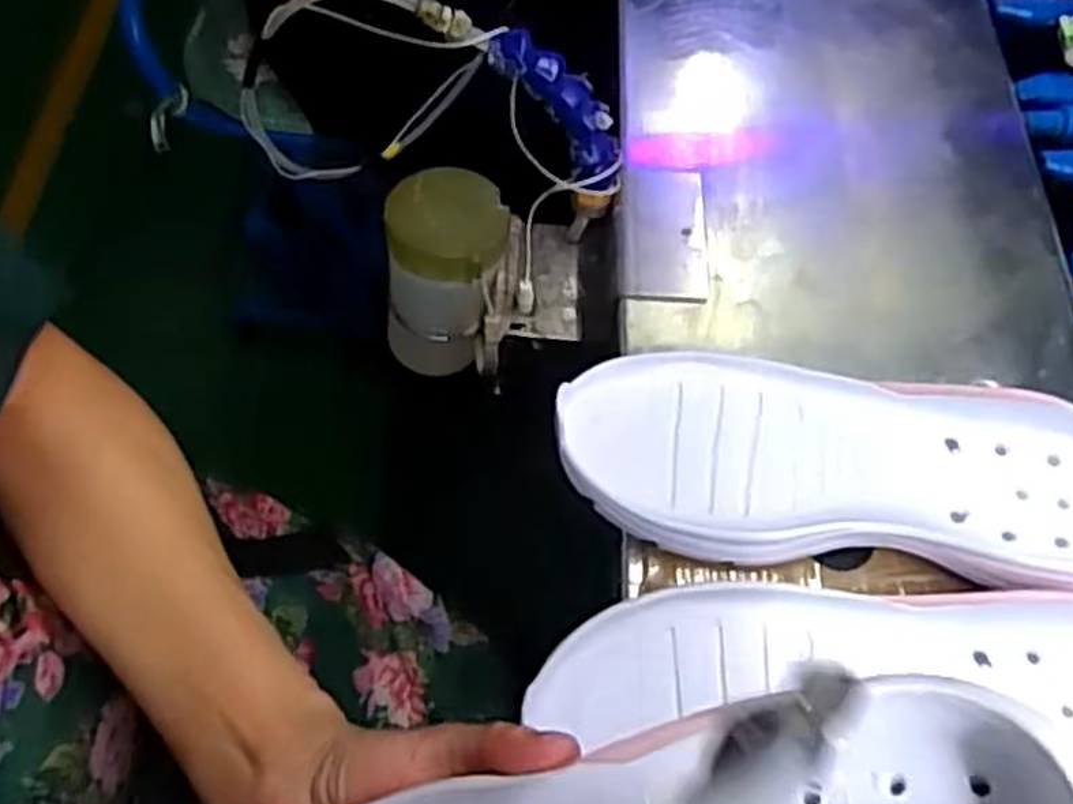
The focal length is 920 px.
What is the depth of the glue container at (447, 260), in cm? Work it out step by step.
Edge pixels: (446, 167), (446, 378)
Physical span ≈ 13.1 cm
Span in pixels = 378 − 167 = 211 px
Depth = focal length × physical span ÷ span in pixels = 920 × 13.1 ÷ 211 = 57.1 cm
